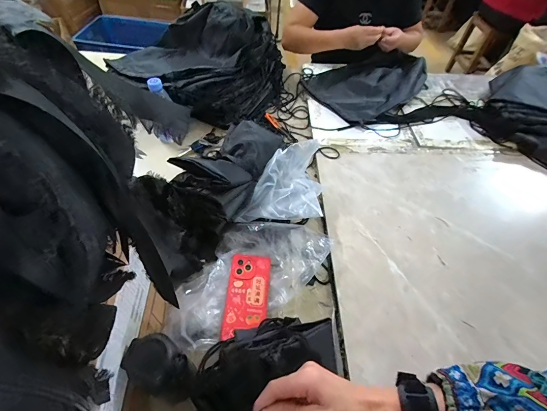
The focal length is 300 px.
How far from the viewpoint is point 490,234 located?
0.661m

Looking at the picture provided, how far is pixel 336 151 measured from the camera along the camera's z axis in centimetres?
79.2

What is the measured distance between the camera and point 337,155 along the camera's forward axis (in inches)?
31.02

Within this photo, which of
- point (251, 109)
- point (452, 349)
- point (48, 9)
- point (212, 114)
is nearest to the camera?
point (452, 349)

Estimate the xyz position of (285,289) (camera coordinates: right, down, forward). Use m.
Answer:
(0.023, 0.161, 0.569)

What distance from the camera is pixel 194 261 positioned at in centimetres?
54.7

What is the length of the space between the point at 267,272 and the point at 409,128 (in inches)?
24.22

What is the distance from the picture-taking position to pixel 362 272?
600 millimetres

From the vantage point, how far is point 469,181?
74.6 centimetres

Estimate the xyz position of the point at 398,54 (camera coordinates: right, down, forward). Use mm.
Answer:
(413, -498, 985)

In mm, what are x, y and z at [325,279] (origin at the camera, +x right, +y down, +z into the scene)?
(104, 148, 596)

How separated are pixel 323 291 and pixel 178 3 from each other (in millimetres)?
2058

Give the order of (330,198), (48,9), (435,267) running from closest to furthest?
1. (435,267)
2. (330,198)
3. (48,9)

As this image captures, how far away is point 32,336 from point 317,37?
1.121 metres

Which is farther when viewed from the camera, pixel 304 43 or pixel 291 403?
pixel 304 43

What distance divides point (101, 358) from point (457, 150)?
920 millimetres

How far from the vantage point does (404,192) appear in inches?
28.69

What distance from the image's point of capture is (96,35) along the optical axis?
6.403 feet

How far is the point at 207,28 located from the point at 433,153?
768mm

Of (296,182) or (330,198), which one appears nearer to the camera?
(296,182)

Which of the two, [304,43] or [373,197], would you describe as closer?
[373,197]

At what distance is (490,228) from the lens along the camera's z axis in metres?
0.670

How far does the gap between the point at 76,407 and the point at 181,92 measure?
69.5 cm
